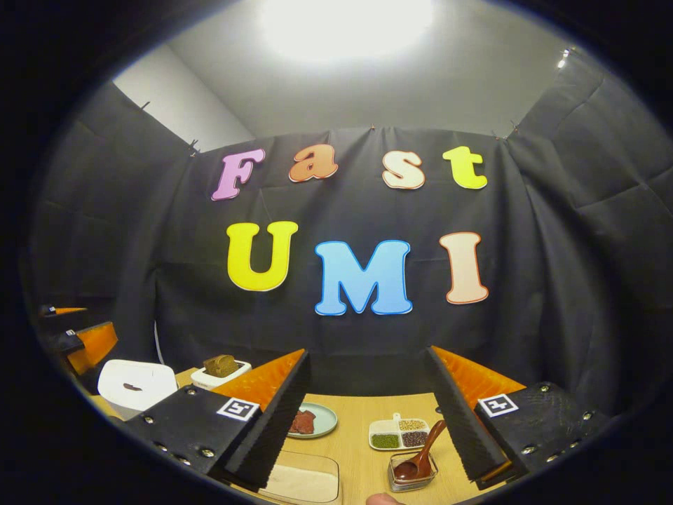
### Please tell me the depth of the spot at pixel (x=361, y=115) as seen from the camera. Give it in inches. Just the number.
63.7

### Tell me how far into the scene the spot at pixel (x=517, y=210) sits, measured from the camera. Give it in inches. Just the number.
28.8

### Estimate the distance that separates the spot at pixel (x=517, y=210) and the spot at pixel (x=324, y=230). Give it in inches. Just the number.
33.0

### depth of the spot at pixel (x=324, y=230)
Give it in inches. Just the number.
33.7

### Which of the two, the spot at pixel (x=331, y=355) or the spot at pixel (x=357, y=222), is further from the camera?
spot at pixel (x=357, y=222)

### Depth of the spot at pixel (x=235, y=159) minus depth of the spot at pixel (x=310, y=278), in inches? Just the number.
6.8

